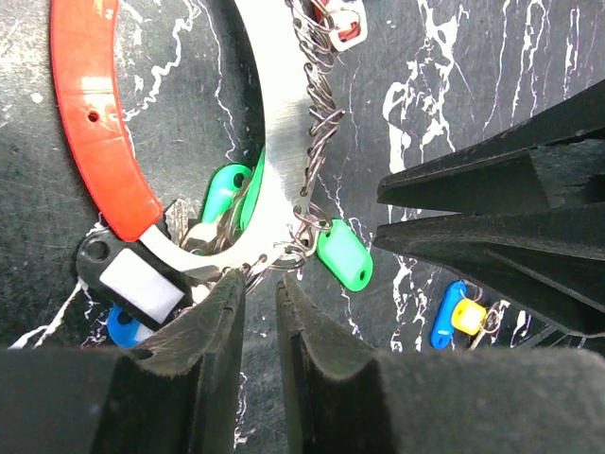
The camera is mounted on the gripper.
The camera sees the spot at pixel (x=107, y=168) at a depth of 12 cm.
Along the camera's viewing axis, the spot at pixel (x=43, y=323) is 13 cm out.
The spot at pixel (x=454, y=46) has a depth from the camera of 24 cm.
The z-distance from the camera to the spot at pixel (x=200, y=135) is 15 cm.
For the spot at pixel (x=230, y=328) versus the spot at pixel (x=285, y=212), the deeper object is the spot at pixel (x=285, y=212).
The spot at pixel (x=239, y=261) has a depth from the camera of 16 cm.
